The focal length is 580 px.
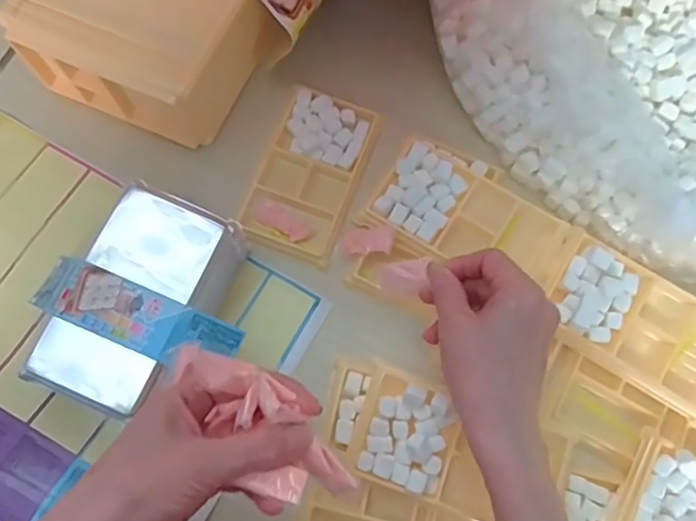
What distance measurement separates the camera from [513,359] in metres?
0.310

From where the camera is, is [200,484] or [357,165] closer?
[200,484]

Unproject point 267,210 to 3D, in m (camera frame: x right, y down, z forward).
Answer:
(-0.060, -0.037, 0.433)

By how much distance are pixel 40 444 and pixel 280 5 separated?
336 mm

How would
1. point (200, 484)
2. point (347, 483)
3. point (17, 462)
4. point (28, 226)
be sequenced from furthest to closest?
point (28, 226), point (17, 462), point (347, 483), point (200, 484)

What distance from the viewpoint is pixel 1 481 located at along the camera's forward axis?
14.53 inches

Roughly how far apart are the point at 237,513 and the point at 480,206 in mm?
268

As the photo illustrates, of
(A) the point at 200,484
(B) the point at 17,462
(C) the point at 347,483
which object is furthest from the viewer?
(B) the point at 17,462

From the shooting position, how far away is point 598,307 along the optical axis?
1.298ft

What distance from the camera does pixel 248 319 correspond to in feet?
1.366

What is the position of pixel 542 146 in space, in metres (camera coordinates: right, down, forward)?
(0.144, -0.085, 0.430)

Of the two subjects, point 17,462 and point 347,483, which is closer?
point 347,483

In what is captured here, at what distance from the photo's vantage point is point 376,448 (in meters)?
0.374

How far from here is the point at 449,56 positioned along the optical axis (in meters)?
0.436

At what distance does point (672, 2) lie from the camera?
1.527ft

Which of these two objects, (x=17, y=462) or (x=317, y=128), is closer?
(x=17, y=462)

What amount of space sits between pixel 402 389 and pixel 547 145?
208mm

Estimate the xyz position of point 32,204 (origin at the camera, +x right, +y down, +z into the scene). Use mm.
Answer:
(-231, -41, 428)

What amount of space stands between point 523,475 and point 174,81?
0.317 meters

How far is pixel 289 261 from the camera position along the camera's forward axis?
16.85 inches

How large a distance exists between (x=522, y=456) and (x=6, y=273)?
362 mm

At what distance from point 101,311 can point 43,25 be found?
199 mm

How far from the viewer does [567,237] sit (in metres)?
0.423
